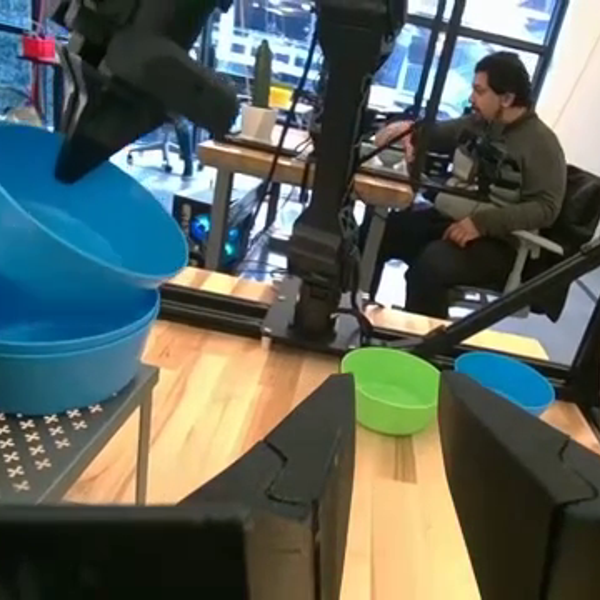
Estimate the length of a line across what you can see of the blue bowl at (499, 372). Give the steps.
True span ~ 11.3 cm
Edges: (465, 353), (551, 401)
Apparent span = sqrt((551 - 465)**2 + (401 - 353)**2) = 98 px
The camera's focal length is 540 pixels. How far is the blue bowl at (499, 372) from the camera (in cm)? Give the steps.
Distance from the camera = focal length * true span / apparent span = 540 * 11.3 / 98 = 62.3 cm
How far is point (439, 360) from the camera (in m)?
0.70
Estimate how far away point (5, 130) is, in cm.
30.4
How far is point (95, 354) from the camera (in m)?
0.28
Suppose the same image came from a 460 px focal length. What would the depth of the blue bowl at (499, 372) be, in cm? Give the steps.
Distance from the camera = focal length * true span / apparent span = 460 * 11.3 / 98 = 53.0 cm
